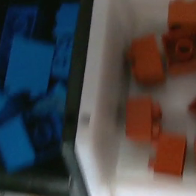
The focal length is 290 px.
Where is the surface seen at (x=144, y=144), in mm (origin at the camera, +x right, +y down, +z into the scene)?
(38, 39, 237)

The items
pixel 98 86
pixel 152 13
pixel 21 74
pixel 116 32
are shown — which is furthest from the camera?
pixel 152 13

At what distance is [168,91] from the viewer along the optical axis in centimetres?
24.3

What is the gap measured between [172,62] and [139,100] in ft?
0.14

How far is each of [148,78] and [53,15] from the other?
115 mm

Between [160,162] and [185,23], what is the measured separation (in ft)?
0.36

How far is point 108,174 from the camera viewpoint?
7.83 inches

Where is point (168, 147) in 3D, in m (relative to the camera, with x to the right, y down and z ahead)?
(0.050, 0.035, 0.200)

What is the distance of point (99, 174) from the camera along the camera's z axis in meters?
0.19

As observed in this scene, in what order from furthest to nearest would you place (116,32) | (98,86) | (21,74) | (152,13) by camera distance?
(152,13), (21,74), (116,32), (98,86)

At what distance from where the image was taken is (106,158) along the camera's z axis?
19.7 cm

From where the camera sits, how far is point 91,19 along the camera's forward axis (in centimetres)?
19.7

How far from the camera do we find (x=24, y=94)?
9.44 inches

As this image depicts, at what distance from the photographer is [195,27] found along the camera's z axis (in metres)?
0.22

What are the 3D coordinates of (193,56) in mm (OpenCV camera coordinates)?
(75, -32, 225)

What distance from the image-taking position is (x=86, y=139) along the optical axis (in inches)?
6.86

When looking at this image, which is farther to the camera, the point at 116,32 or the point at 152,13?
the point at 152,13

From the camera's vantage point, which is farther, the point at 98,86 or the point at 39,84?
the point at 39,84

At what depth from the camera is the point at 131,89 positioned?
25.1 centimetres

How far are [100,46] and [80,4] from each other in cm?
3.6

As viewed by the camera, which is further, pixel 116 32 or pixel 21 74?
pixel 21 74

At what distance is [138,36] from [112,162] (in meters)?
0.12

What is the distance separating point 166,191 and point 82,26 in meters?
0.12
